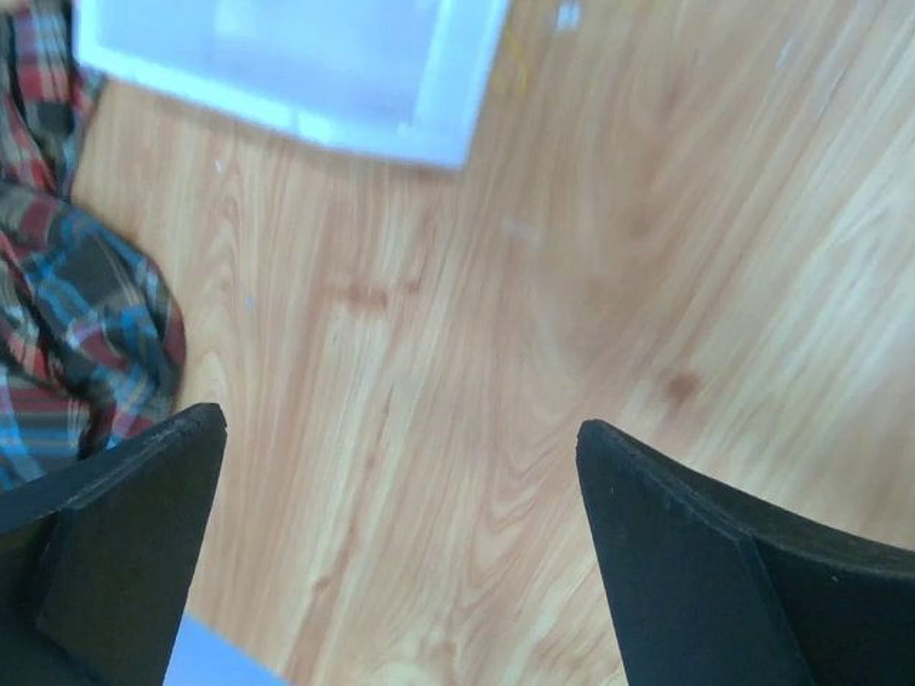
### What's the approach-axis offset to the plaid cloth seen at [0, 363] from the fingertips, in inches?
Estimated 7.1 in.

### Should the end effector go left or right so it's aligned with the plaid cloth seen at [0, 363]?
I'm going with left.

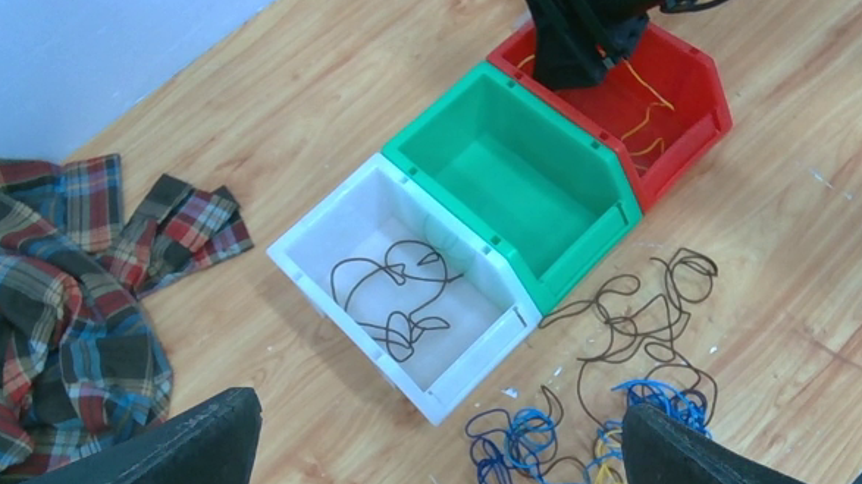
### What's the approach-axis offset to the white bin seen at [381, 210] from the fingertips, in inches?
Estimated 13.7 in.

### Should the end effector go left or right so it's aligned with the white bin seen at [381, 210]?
I'm going with left.

